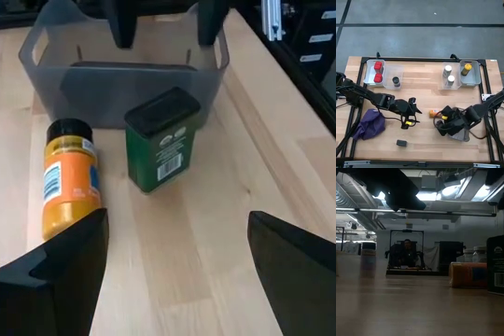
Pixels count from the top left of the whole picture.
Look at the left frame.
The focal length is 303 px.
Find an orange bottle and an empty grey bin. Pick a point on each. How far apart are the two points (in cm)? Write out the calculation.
Orange bottle: at (68, 183), depth ≈ 24.0 cm
Empty grey bin: at (123, 74), depth ≈ 27.9 cm
Offset across the image ≈ 10.7 cm
Depth offset = 27.9 − 24.0 = 3.9 cm
Straight-line distance = √(offset across the image² + depth offset²) = √(10.7² + 3.9²) = 11.4 cm
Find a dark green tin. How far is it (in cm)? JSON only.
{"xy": [159, 136], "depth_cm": 24.3}
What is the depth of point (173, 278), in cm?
24.3
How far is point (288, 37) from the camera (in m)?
0.58
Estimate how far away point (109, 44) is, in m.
0.41
